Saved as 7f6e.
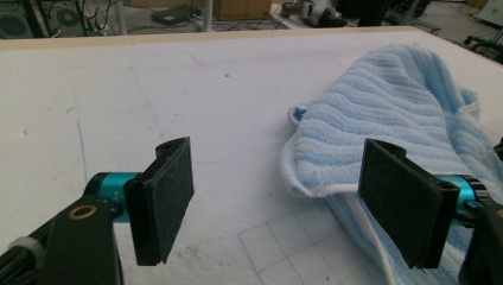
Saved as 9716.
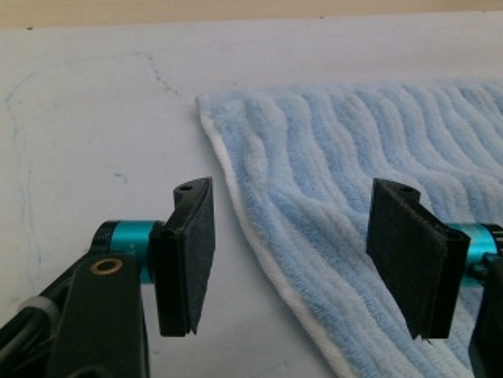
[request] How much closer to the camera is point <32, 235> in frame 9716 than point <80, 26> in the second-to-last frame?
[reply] 113.3 centimetres.
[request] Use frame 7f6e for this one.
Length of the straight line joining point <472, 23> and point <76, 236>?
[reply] Approx. 483.9 centimetres.
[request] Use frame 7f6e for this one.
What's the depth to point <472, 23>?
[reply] Approx. 346.0 centimetres.
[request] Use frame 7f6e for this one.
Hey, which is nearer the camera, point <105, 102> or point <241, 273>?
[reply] Point <241, 273>.
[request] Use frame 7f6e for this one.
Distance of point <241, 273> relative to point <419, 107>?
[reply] Approx. 20.4 centimetres.
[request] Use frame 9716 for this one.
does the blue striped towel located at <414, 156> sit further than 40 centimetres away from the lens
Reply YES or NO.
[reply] NO.
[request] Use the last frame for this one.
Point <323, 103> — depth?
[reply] Approx. 19.5 centimetres.
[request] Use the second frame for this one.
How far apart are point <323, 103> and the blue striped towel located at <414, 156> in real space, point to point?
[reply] Approx. 6.0 centimetres.
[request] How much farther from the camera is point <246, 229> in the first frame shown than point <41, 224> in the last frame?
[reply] 2.4 centimetres.
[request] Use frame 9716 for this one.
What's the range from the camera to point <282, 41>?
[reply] Approx. 23.6 centimetres.
